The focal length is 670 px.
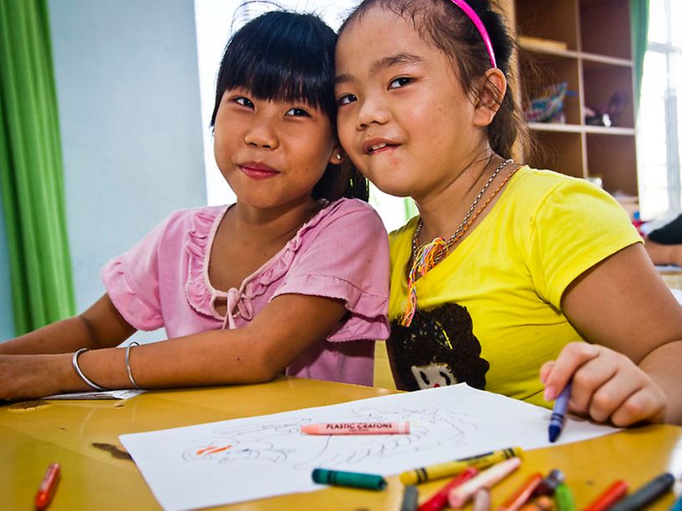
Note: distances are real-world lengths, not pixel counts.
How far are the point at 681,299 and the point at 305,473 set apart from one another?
1217mm

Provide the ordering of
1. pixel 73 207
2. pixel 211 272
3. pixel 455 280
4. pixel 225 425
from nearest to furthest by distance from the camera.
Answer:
pixel 225 425 → pixel 455 280 → pixel 211 272 → pixel 73 207

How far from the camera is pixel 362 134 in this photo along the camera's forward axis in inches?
42.0

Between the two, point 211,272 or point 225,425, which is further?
point 211,272

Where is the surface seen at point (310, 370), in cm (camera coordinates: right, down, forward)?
(-5, 20, 117)

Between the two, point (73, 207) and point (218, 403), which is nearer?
point (218, 403)

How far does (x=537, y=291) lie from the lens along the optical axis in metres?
0.92

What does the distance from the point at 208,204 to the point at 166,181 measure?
0.82 feet

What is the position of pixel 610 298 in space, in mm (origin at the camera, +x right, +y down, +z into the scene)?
(322, 52, 792)

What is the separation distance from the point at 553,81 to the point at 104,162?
2.58 metres

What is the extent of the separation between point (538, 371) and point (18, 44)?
7.96 feet

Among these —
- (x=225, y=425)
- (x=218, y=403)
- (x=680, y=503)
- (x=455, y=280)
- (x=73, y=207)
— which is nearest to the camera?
(x=680, y=503)

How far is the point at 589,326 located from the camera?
0.83m

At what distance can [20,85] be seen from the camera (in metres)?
2.64

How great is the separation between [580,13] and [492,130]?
3.91m

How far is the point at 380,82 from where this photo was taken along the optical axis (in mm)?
1043

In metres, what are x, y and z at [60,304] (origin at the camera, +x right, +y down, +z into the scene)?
(-1.11, 0.19, 2.71)

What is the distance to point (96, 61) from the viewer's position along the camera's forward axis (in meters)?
2.88

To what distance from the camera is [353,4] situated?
1.19m

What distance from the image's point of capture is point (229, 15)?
3215 millimetres

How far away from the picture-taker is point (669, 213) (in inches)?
146

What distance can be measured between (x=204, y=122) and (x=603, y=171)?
2.88 meters

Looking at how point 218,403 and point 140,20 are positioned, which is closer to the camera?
point 218,403
